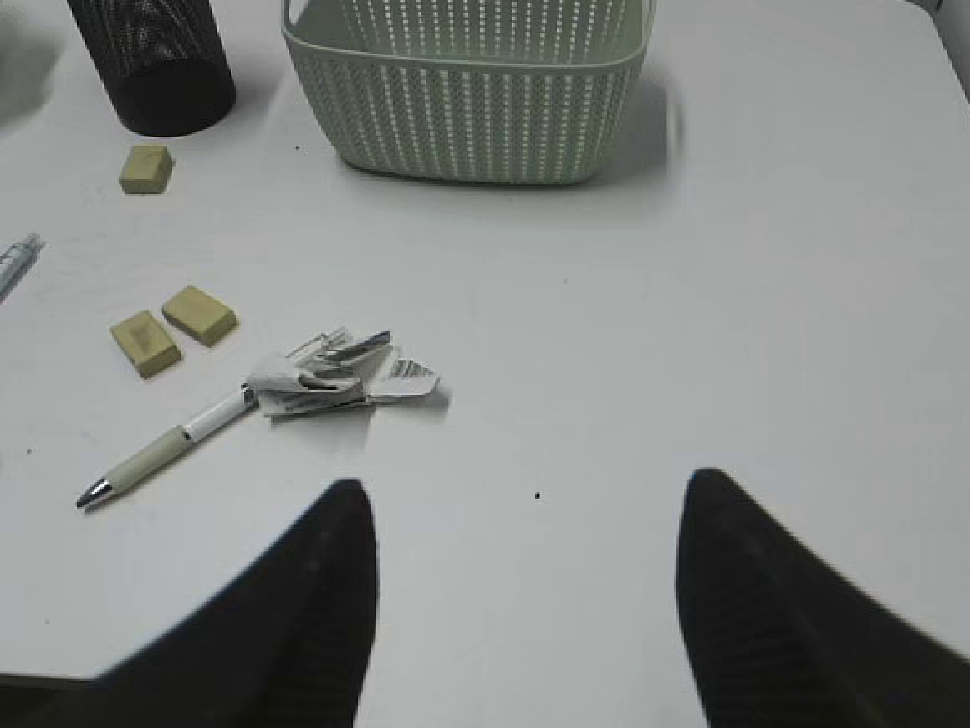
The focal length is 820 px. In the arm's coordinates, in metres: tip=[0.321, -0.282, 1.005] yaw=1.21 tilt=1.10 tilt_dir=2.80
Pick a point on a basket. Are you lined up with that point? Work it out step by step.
Basket: pixel (469, 81)
Going straight down, the gripper lands: below the image
Gap right in the image: about -0.031 m
Gap up in the image: about 0.339 m
Image right, in the arm's axes = (cos(yaw), sin(yaw)) = (cos(1.21), sin(1.21)) = (0.353, 0.936)
Image up, in the arm's axes = (-sin(yaw), cos(yaw)) = (-0.936, 0.353)
Move = gap right * image right + gap up * image up = -0.031 * (0.353, 0.936) + 0.339 * (-0.936, 0.353) = (-0.328, 0.091) m
New position = tip + move = (0.321, -0.282) + (-0.328, 0.091) = (-0.007, -0.191) m
Length of the move = sqrt((-0.328)^2 + 0.091^2) = 0.340 m
Lined up (within 0.02 m)? 0.340 >= 0.02, so no
